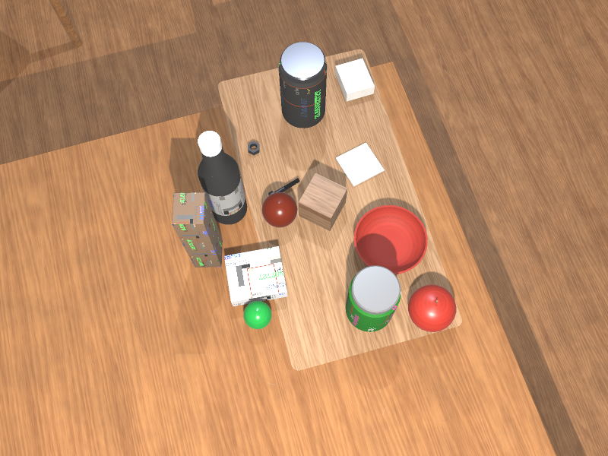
From the ball near (280, 210) to the tile near (359, 164) it is 17.4 cm.
Between the jar near (302, 84) and the spot at (19, 146), the one that lies farther from the camera is the spot at (19, 146).
The distance from the camera to the ball near (280, 210) is 102.8 cm.
The distance from the camera to the box near (255, 276) comes out to 101.6 cm.
The tile near (359, 164) sits 111.1 cm from the camera.
Seen from the camera, the spot at (442, 166) lies at a depth of 180.3 cm.
Measured in 3D, the distance from the box near (255, 276) to the jar near (302, 84) is 30.3 cm.
